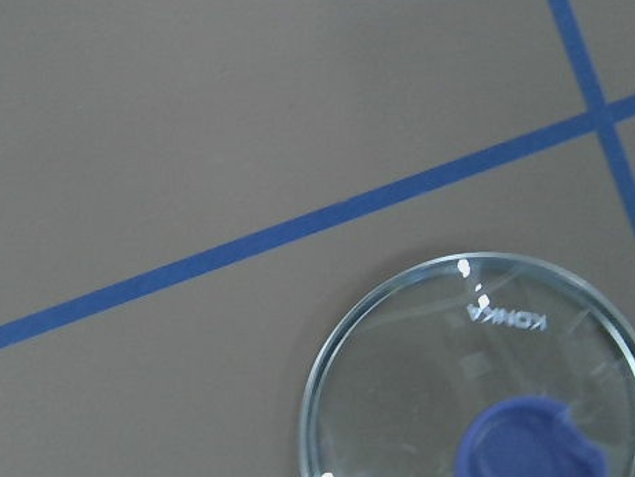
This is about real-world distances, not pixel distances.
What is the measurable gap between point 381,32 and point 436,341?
15.2 cm

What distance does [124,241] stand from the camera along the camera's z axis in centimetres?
31.4

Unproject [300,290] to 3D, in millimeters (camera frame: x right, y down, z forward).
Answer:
(-8, 24, 317)

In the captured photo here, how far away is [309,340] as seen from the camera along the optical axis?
318 millimetres

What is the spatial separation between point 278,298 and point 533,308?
125 mm

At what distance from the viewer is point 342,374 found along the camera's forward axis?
325 millimetres

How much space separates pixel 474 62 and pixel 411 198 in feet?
0.24

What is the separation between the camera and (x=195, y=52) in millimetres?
315

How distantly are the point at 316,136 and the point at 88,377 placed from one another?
0.15 meters

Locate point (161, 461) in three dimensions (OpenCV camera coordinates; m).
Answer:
(-0.073, 0.104, 0.316)

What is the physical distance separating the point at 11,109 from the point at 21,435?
0.496 feet

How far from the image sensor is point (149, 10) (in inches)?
12.38

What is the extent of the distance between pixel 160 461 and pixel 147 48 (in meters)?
0.19

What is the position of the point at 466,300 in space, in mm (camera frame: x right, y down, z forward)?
(72, 30, 326)

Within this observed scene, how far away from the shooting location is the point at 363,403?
326 millimetres

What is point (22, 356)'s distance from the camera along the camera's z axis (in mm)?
314

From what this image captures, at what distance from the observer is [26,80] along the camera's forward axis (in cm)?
31.2

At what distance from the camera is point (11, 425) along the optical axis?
31.4cm
